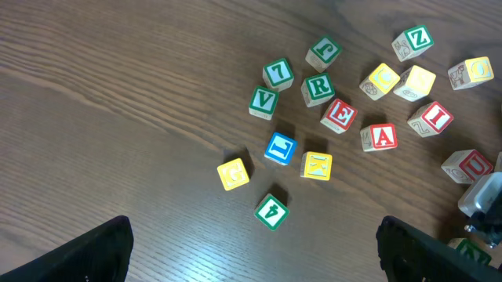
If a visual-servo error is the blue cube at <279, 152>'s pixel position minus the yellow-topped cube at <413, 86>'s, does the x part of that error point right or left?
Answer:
left
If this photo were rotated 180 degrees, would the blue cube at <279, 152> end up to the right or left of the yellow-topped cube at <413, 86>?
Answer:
right
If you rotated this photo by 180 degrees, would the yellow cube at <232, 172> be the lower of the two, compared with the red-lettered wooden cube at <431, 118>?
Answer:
no
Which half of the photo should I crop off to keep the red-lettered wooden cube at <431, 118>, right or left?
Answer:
left
